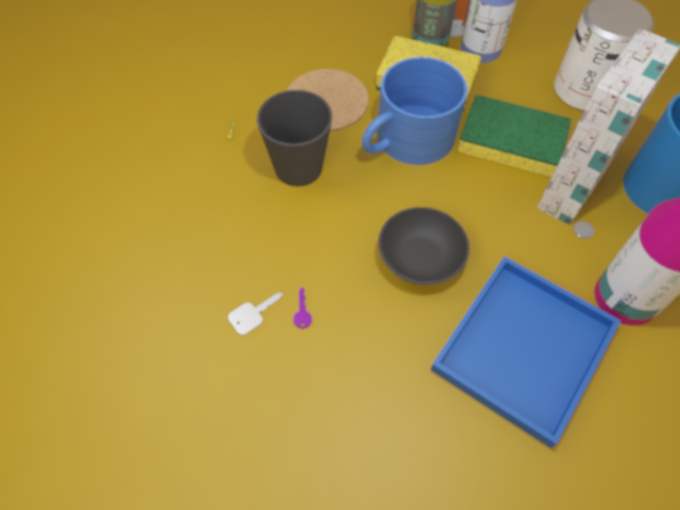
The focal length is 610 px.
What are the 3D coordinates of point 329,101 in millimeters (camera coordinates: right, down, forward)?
(-13, -188, 741)

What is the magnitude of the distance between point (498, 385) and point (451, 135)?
0.27 meters

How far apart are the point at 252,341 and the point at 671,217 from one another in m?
0.38

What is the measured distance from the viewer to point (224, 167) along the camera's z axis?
693 mm

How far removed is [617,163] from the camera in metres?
0.70

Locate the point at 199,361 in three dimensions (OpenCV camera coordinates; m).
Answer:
(-0.133, 0.100, 0.575)

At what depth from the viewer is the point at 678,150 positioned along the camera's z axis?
1.934 ft

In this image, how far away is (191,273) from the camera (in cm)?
62.3

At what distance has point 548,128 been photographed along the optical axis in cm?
69.1

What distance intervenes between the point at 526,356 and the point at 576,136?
0.681 ft

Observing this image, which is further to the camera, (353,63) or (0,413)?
(353,63)

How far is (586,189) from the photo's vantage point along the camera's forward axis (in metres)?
0.60

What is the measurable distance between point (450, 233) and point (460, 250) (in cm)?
2.4

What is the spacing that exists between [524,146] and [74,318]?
50.6 cm

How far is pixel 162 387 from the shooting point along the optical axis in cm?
56.2

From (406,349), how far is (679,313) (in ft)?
0.88

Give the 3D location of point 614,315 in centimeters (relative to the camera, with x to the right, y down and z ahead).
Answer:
(26.1, 5.8, 59.5)

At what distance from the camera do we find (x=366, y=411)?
55.3 centimetres

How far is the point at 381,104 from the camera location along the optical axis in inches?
26.12
